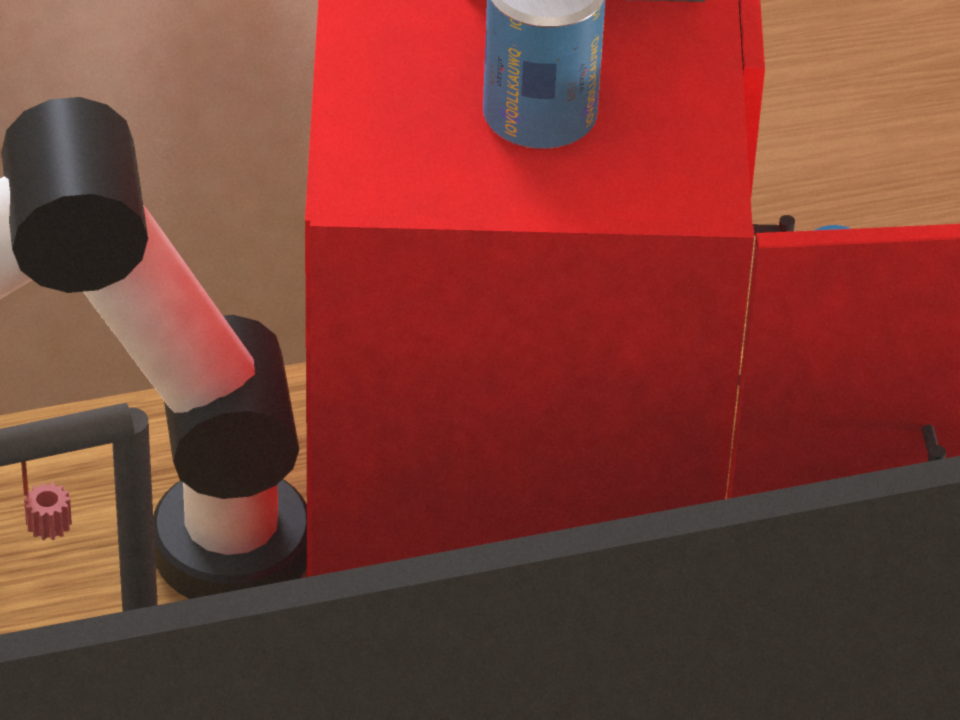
Please tell me the depth of the gear at x=48, y=511 as seen from the camera. Tell me briefly.
Close to 2.38 m.

For my depth test, please say which of the spot at pixel x=809, y=683 and the spot at pixel x=262, y=541 is the farther object. Tell me briefly.
That would be the spot at pixel x=262, y=541.

how far away is the spot at pixel x=184, y=589 from the camera in this shot
Tell me briefly.
Its depth is about 2.76 m.

Which is the more faraway one, the spot at pixel x=156, y=557 or the spot at pixel x=355, y=629? Tell me briefly.
The spot at pixel x=156, y=557 is further.

